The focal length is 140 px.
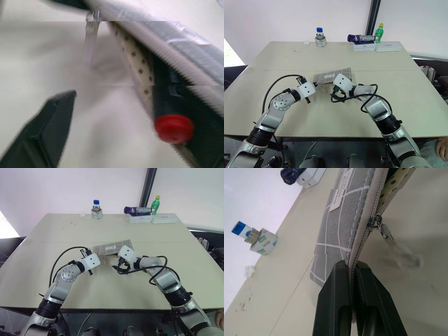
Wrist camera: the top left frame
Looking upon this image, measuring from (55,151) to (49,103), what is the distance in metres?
0.02

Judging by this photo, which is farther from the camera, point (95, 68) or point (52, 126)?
point (95, 68)

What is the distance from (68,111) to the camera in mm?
88

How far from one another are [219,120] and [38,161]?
0.08m

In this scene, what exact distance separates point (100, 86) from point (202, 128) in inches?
4.58

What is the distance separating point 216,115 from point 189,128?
13 mm

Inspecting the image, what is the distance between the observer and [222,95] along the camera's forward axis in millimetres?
61

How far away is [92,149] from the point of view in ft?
0.41

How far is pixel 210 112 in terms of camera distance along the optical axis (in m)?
0.06

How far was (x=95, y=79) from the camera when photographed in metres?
0.17

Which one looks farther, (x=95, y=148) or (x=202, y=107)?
(x=95, y=148)

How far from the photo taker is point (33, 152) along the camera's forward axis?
57mm

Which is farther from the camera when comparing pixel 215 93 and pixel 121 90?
pixel 121 90

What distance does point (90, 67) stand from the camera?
6.75 inches

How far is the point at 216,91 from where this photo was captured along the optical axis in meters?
0.06

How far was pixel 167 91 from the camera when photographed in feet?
0.25

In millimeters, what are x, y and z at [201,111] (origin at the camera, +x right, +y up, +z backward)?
(43, -13, -64)

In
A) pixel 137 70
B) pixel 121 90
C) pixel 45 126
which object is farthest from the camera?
pixel 121 90

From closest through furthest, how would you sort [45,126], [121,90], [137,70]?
[45,126], [137,70], [121,90]

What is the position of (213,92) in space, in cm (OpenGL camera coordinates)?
(4.8, -0.4, -6.3)

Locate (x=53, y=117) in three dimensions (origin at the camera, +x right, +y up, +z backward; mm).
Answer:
(-27, -16, -66)

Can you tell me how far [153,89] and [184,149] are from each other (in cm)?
3.6
